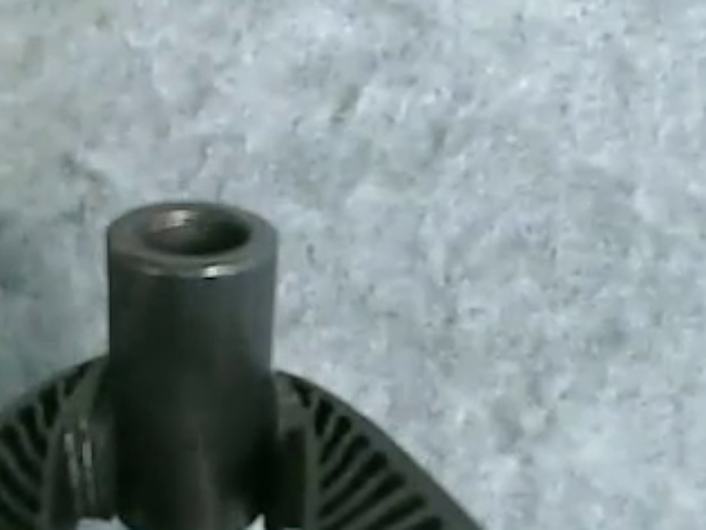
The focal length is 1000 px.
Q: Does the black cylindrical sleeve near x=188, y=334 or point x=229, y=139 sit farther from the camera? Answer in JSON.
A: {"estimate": "point x=229, y=139"}
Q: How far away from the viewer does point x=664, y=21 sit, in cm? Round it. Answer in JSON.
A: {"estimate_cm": 22}
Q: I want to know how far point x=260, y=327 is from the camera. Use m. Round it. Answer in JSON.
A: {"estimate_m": 0.11}
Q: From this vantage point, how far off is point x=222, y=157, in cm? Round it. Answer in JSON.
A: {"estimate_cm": 19}
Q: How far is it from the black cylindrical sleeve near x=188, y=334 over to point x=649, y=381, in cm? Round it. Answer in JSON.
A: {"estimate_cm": 10}
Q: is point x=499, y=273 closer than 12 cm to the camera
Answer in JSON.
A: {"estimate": false}
